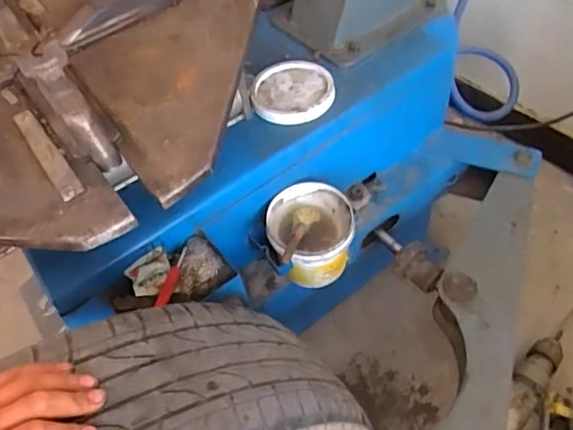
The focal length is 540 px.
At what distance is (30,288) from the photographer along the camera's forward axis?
982mm

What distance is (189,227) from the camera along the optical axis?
72.0cm

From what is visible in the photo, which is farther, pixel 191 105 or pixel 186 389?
pixel 191 105

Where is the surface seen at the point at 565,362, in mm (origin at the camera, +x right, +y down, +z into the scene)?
(533, 282, 1033)

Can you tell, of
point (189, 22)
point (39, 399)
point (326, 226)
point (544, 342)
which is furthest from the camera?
point (544, 342)

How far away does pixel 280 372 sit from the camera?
1.757 ft

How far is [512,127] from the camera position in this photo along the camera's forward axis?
4.011 feet

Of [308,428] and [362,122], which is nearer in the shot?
[308,428]

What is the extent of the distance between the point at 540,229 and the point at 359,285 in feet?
1.481

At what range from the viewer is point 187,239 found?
28.43 inches

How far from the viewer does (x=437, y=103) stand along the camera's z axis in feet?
3.047

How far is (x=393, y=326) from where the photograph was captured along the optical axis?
1098 millimetres

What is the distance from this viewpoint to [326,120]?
30.79 inches

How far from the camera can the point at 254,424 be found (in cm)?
46.5

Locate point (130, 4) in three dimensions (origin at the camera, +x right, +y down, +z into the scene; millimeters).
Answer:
(-187, -254, 650)

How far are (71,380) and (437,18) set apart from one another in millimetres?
790

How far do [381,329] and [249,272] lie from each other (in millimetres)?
391

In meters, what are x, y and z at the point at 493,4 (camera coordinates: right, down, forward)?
(0.459, -0.465, 1.195)

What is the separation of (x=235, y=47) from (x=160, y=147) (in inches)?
5.92

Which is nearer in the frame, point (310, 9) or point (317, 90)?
point (317, 90)

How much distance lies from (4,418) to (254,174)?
0.437 m

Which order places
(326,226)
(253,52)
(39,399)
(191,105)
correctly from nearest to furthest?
(39,399) < (191,105) < (326,226) < (253,52)

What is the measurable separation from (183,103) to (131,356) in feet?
0.815
